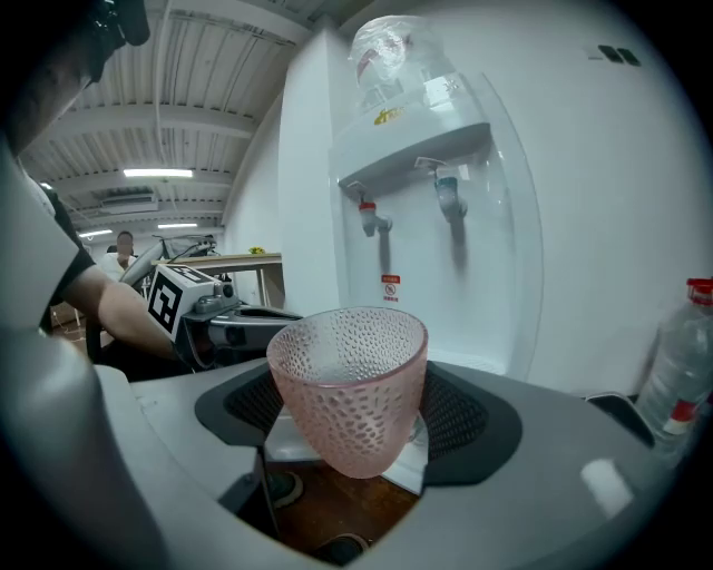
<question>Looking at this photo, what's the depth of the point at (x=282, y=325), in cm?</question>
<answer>17.0 cm</answer>
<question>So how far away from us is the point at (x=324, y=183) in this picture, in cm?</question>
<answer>59.7 cm</answer>
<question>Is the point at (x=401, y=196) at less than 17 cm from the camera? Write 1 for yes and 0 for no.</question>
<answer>0</answer>
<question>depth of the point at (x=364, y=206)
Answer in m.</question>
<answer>0.229 m</answer>
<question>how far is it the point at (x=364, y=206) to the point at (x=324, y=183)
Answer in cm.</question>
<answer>47.8 cm</answer>
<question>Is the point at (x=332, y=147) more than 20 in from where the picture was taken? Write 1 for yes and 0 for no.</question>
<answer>0</answer>
